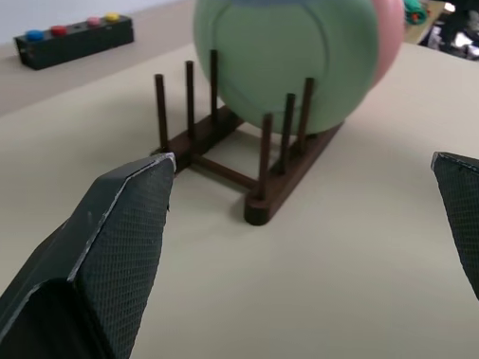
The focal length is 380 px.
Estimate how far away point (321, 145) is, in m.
0.372
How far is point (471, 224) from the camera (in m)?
0.084
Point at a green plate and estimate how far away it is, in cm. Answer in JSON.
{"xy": [322, 39], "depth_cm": 31.0}
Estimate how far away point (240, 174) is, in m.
0.318
